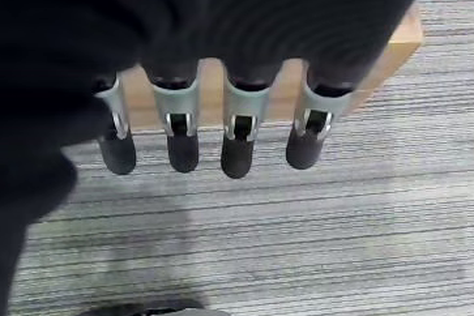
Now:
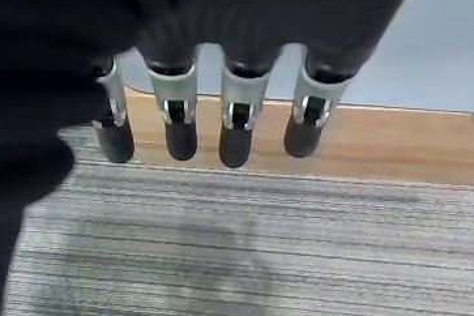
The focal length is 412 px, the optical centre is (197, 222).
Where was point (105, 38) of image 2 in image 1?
on the gripper
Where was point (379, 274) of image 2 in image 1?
[272, 215]
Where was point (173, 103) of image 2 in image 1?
on the gripper
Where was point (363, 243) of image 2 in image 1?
[254, 187]
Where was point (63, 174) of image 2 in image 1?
on the gripper
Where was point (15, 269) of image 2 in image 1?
out of view
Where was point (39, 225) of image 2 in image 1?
out of view
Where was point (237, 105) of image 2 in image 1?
on the gripper
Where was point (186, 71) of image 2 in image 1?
on the gripper
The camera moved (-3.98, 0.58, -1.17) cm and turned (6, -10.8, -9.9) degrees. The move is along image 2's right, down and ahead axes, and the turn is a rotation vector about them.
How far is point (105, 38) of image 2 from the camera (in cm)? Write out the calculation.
In image 1: it moves with the camera, so can't triangulate
Estimated depth: about 6.4 cm
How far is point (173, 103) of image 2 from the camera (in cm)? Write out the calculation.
In image 1: it moves with the camera, so can't triangulate
Estimated depth: about 15.1 cm
